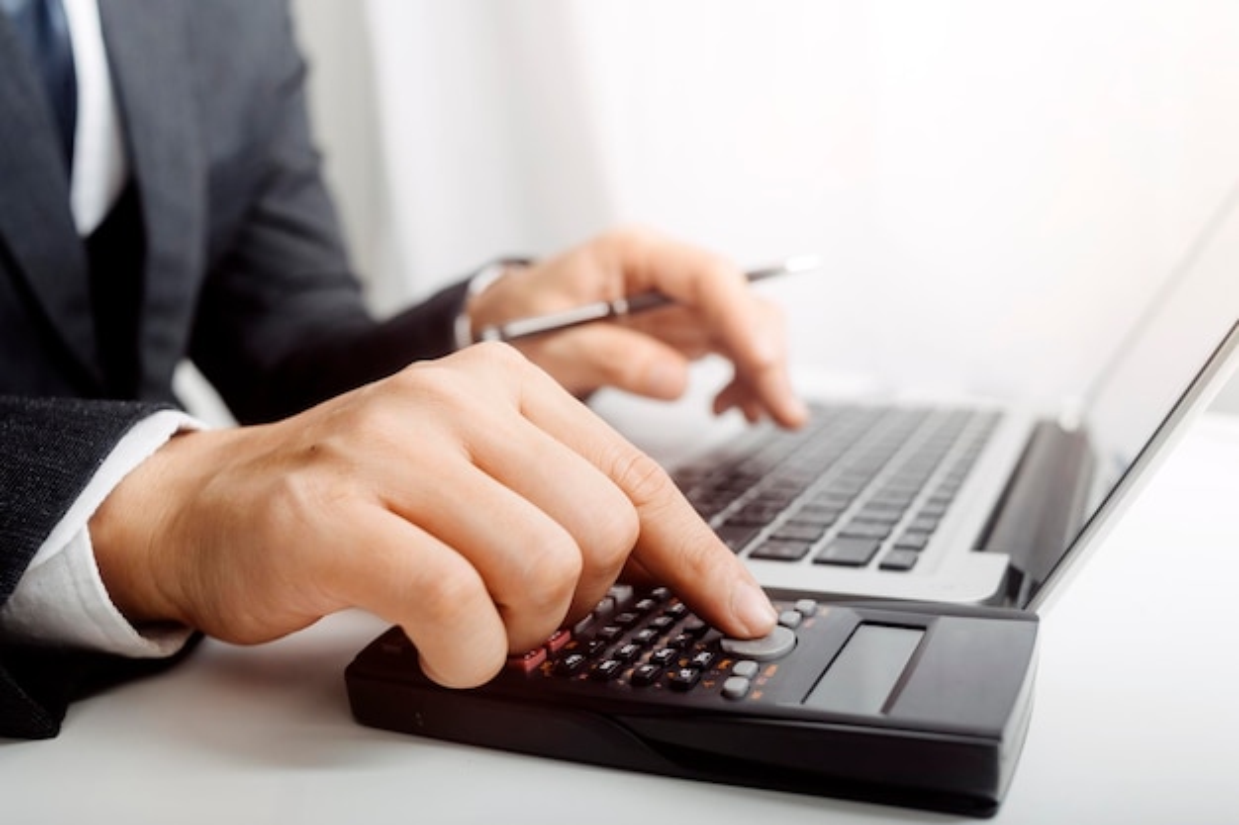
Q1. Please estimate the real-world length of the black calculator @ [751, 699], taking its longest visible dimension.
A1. Around 14.3 cm, longest side.

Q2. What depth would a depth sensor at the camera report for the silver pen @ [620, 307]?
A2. Maybe 64.2 cm.

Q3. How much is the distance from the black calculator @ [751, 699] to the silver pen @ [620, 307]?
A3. Roughly 27.1 cm in a straight line.

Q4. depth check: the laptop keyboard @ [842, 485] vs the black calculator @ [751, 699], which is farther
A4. The more distant is the laptop keyboard.

